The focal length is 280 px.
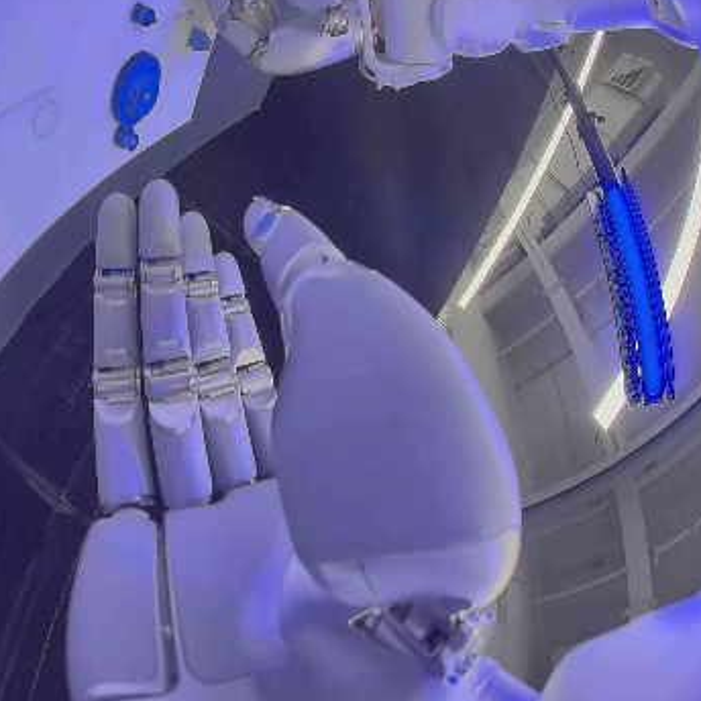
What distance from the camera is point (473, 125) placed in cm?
94.4

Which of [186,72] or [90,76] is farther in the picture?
[186,72]

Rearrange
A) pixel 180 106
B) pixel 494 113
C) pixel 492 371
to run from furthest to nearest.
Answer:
pixel 492 371 → pixel 494 113 → pixel 180 106

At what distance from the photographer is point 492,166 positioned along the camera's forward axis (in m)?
1.04

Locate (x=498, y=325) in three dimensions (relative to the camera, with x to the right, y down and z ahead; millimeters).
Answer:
(1628, -188, 2816)

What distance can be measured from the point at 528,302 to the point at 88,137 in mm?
3229

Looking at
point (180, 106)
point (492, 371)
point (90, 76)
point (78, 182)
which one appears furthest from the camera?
point (492, 371)

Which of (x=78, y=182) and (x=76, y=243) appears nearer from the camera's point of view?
(x=78, y=182)

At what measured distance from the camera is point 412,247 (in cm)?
112.2

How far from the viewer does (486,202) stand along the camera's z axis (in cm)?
110.3

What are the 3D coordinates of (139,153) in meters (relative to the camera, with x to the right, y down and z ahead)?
(-0.238, -0.179, 0.217)

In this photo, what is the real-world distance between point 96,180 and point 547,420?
3.18 meters

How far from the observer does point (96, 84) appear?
0.10m

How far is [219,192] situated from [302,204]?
31.4 centimetres

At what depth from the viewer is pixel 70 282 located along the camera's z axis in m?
0.46

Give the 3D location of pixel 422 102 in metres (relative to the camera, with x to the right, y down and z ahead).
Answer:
(0.307, -0.741, 0.866)

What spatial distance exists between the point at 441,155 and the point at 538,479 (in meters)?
2.50

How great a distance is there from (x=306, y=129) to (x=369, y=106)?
0.24 m

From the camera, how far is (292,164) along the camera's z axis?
0.87 metres

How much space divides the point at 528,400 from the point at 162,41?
128.23 inches

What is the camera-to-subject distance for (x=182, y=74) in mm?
208

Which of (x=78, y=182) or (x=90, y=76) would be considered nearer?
(x=90, y=76)

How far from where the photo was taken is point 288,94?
0.74 metres
